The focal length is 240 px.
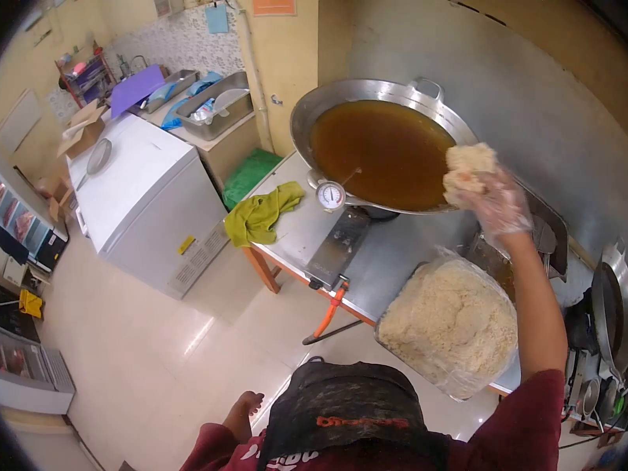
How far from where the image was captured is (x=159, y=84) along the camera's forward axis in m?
1.282

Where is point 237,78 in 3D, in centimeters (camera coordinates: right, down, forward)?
(-47.8, -94.5, 118.4)

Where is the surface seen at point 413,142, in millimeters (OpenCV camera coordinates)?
(336, -319, 731)

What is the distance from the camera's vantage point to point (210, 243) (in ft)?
4.504

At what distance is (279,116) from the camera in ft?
3.522

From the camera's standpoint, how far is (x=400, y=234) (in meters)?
0.754

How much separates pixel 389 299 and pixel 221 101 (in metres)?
1.316

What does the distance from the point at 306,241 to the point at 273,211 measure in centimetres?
13.7

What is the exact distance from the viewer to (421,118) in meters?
0.691

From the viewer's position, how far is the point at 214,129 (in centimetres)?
103.6

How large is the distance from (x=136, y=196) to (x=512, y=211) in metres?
1.238

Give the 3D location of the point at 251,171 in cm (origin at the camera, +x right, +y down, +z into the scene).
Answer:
(-34.4, -35.0, 127.0)

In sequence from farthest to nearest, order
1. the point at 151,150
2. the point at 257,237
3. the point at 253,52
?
the point at 151,150, the point at 253,52, the point at 257,237

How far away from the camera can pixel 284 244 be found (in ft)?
2.385

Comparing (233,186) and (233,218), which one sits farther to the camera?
(233,186)

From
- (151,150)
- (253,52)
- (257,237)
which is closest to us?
(257,237)

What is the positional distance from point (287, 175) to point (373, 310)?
54.7cm

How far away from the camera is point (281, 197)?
0.772 meters

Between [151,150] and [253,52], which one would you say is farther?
[151,150]

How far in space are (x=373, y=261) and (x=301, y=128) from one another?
439 millimetres

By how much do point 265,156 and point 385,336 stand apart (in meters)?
1.295

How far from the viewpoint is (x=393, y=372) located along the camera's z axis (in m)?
0.642
